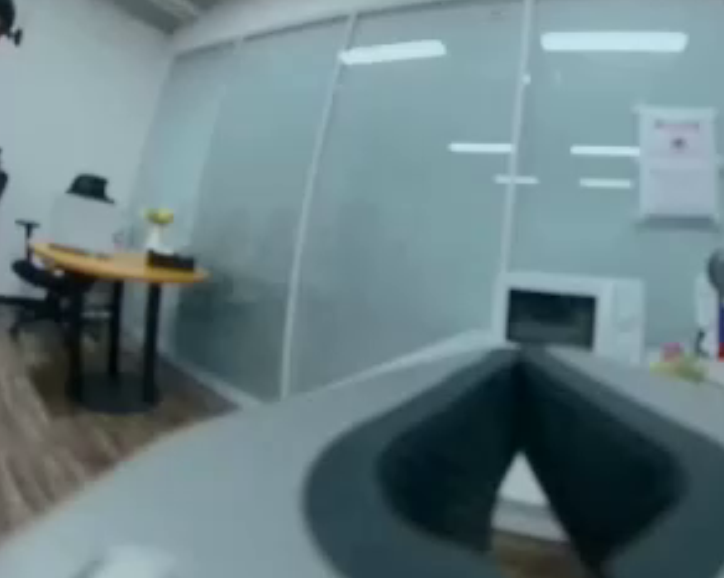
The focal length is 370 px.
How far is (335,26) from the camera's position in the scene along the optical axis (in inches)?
76.17

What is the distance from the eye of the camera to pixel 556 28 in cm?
119.9

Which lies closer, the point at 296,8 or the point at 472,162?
the point at 472,162

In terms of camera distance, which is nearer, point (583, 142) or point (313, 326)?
point (583, 142)

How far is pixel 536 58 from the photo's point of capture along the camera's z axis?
1264mm

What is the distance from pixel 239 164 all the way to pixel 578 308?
82.82 inches

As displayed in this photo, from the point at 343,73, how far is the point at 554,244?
1.454 meters

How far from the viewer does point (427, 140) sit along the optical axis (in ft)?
5.191

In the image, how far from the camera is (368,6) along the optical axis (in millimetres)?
1764

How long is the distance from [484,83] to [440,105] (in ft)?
0.768

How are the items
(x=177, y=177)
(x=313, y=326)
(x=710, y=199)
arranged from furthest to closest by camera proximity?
1. (x=177, y=177)
2. (x=313, y=326)
3. (x=710, y=199)

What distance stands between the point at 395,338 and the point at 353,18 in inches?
68.62

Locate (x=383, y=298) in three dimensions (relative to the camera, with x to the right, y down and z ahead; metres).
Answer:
(0.090, 0.044, 1.728)

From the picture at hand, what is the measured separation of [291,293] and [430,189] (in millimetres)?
908

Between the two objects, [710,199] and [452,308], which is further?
[452,308]

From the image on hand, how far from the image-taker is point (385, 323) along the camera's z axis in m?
1.724

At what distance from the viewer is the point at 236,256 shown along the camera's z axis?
7.542 feet

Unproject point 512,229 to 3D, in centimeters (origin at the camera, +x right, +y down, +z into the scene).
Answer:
(57.1, -21.5, 137.3)

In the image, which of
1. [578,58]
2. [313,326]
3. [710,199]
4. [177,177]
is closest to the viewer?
[710,199]

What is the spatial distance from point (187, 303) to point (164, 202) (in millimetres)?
786

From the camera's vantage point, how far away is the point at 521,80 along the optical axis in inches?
51.34

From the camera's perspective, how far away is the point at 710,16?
0.790m

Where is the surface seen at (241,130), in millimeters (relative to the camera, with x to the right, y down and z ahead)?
(-807, -939, 2332)
